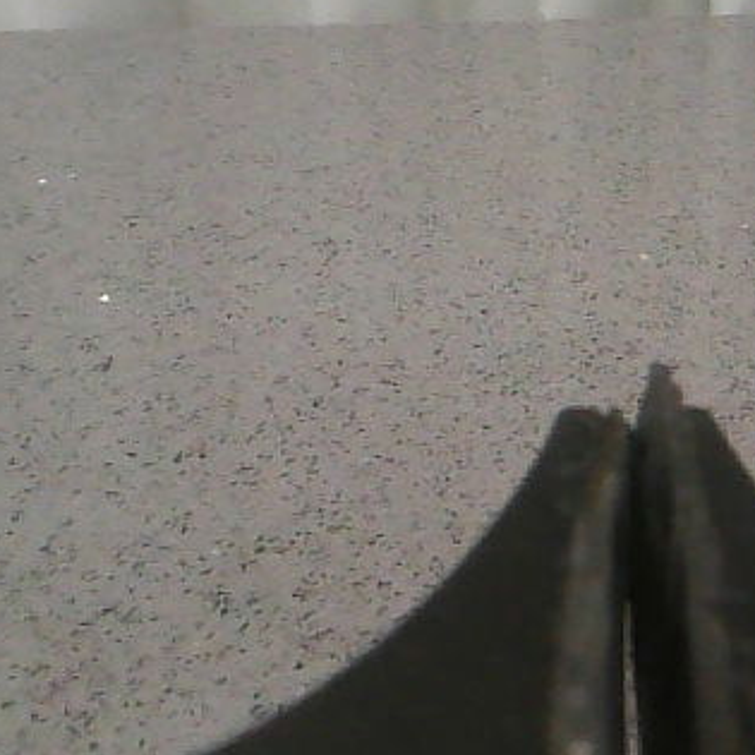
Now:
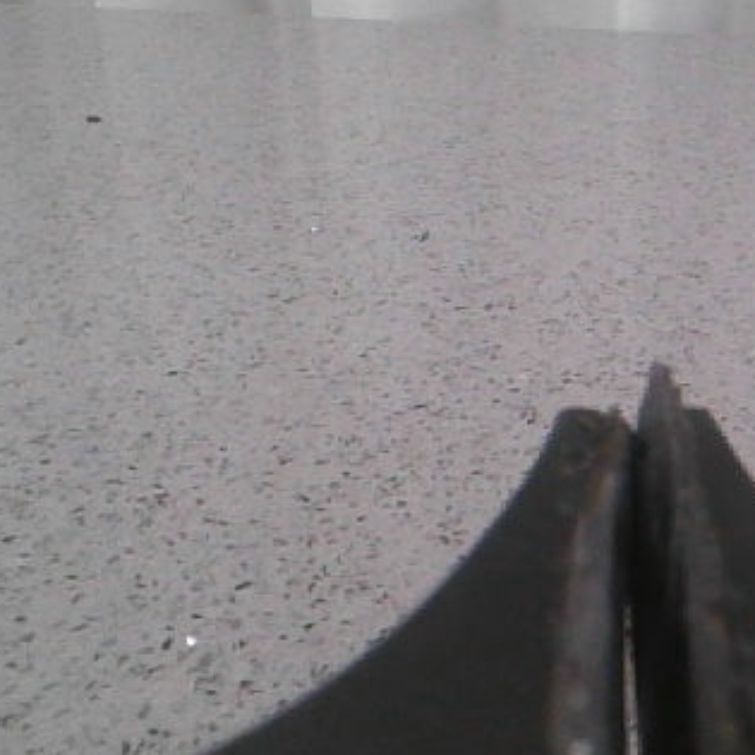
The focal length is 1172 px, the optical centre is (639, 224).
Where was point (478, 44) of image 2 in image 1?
[161, 55]
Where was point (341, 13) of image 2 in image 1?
[1, 17]
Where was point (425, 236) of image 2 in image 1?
[106, 359]
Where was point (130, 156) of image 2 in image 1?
out of view
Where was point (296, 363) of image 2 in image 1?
out of view
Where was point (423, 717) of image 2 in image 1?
on the gripper
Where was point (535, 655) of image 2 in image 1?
on the gripper
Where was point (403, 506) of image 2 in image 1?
[90, 746]
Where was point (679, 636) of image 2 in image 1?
on the gripper
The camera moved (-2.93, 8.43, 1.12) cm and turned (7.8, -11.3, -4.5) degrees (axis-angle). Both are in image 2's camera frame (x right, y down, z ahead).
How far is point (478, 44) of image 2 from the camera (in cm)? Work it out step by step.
Match in image 1: (161, 55)
Lens distortion: small
Corrected for the turn = (161, 55) rotated by (-7.8, 11.3, 4.5) degrees = (425, 195)
Disparity in y = 195 - 44 = 151 px
Pixels from centre = 195 - 224 = -29 px
Depth = (focal length * move down - pixels from centre * move ahead) / disparity = (1172 * 8.43 - (-29) * 1.12) / 151 = (9879.96 - (-32.48)) / 151 = 9912.44 / 151 = 65.6 cm
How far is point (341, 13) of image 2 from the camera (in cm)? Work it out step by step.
Match in image 1: (1, 17)
Lens distortion: small
Corrected for the turn = (1, 17) rotated by (-7.8, 11.3, 4.5) degrees = (292, 153)
Disparity in y = 153 - 13 = 140 px
Pixels from centre = 153 - 224 = -71 px
Depth = (focal length * move down - pixels from centre * move ahead) / disparity = (1172 * 8.43 - (-71) * 1.12) / 140 = (9879.96 - (-79.52)) / 140 = 9959.48 / 140 = 71.1 cm
